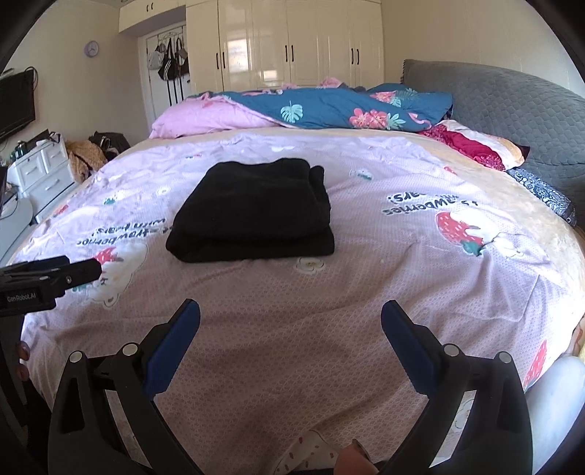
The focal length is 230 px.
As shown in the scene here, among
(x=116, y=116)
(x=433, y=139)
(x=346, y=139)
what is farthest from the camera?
(x=116, y=116)

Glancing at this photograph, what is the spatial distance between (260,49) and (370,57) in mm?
1346

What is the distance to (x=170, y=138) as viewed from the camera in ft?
3.693

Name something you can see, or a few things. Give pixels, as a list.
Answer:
- grey headboard [512,106]

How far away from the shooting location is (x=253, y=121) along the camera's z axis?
1046mm

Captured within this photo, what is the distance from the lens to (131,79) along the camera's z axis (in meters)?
1.954

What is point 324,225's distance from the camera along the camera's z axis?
23.7 centimetres

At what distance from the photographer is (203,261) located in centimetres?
26.0

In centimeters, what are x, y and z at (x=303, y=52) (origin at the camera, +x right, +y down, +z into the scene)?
(14.5, -219.9, 194.3)

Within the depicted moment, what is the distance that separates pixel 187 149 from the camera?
2.216 ft

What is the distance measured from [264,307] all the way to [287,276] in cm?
5.0

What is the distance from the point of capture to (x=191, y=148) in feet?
2.238

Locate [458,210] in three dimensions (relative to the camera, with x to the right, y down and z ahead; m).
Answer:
(0.311, -0.055, 0.329)

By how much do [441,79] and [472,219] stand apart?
1585 mm

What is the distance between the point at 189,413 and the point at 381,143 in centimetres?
81.5

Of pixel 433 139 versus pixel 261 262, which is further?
pixel 433 139

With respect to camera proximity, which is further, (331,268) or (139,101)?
(139,101)

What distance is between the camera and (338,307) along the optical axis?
18.4 centimetres
